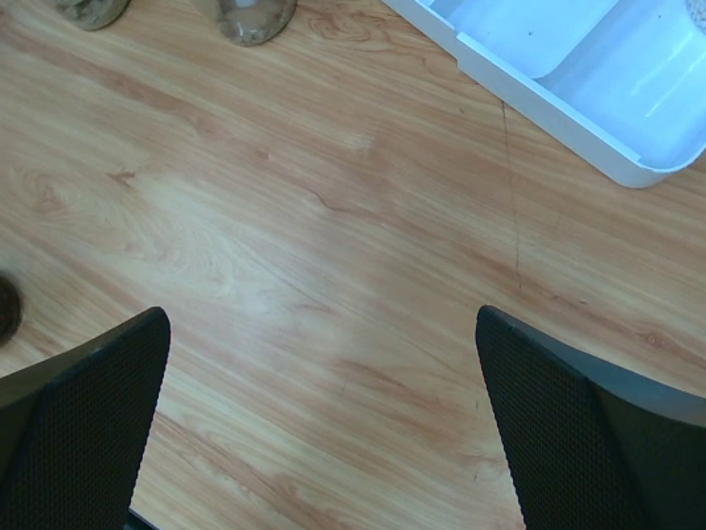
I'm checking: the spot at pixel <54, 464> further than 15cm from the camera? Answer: no
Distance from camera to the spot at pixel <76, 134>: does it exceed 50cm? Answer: no
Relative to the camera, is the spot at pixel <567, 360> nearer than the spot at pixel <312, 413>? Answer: yes
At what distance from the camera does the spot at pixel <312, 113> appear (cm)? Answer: 34.2
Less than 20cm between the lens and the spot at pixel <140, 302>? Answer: no
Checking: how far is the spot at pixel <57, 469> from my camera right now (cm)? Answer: 8.6
